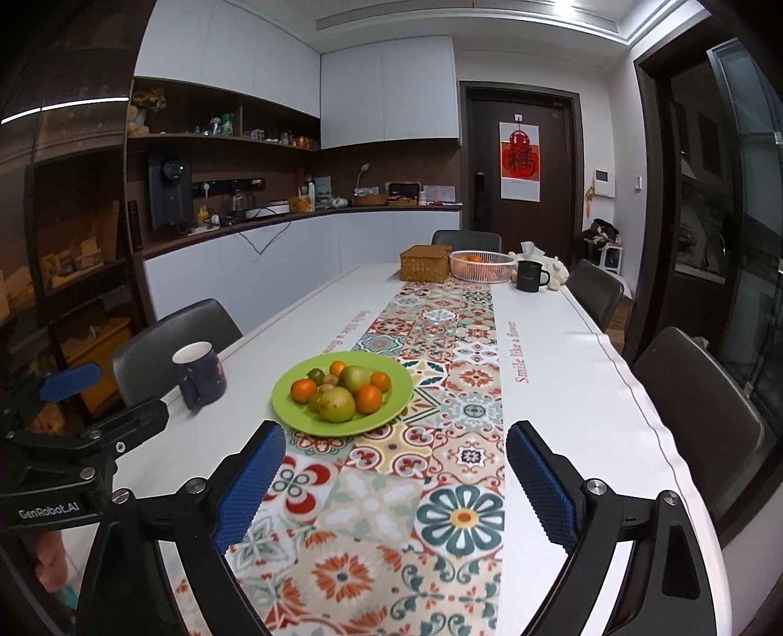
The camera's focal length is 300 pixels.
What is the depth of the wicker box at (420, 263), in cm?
105.6
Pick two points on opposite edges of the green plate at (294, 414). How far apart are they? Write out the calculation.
Real size ≈ 21.6 cm
Opposite edges: (271, 402), (413, 385)
Size in pixels = √((413 - 271)² + (402 - 385)²) = 143 px
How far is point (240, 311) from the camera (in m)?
1.271
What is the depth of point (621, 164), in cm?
148.0
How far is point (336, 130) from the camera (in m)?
1.809
